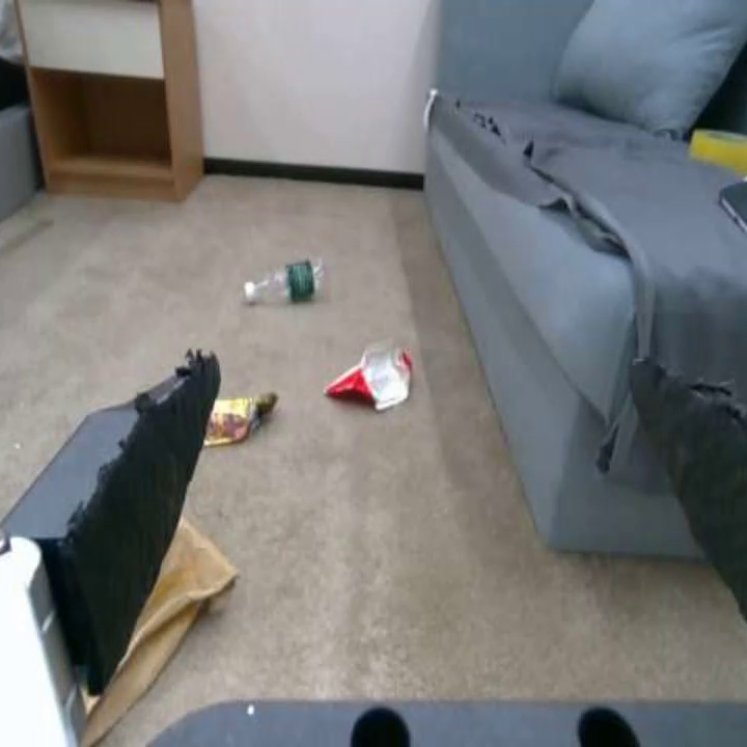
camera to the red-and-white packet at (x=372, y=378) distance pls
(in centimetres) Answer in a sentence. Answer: From the viewpoint of this photo, the red-and-white packet at (x=372, y=378) is 85.0 centimetres away.
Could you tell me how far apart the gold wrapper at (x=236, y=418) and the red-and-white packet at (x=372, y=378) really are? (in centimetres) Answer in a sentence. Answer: The gold wrapper at (x=236, y=418) and the red-and-white packet at (x=372, y=378) sit about 22.6 centimetres from each other.
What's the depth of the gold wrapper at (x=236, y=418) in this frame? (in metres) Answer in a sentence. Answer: In this image, the depth of the gold wrapper at (x=236, y=418) is roughly 0.769 metres.
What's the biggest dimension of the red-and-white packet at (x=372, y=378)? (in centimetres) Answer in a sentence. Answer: Measured end to end, the red-and-white packet at (x=372, y=378) is approximately 12.6 centimetres.
